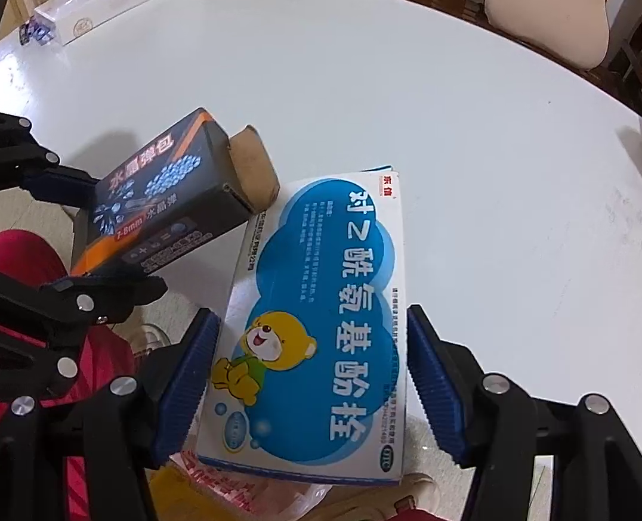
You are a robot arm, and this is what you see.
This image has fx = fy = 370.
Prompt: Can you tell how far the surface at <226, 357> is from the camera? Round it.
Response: Around 11 cm.

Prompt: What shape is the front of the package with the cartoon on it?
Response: Rectangular

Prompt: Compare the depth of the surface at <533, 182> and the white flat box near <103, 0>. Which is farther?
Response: The white flat box near <103, 0>.

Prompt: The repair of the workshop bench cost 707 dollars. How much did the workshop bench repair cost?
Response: 707 dollars

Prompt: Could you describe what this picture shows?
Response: Black gripper jaws with blue pads are around a blue and white box with Chinese writing, while another gripper holds a dark box with an open flap, near a white table.

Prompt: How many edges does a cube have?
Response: Twelve

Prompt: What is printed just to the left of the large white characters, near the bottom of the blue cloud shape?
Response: A yellow cartoon bear

